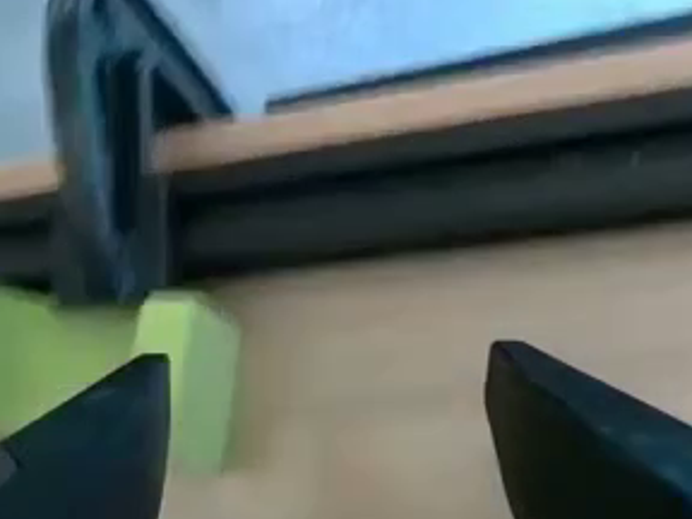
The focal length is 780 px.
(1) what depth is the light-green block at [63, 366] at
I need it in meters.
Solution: 0.160m
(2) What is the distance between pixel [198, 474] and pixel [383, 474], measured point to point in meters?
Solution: 0.039m
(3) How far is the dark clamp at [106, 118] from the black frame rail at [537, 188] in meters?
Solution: 0.086m
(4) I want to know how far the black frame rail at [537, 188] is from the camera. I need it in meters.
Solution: 0.156m
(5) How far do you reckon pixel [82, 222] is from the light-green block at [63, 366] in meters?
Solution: 0.034m
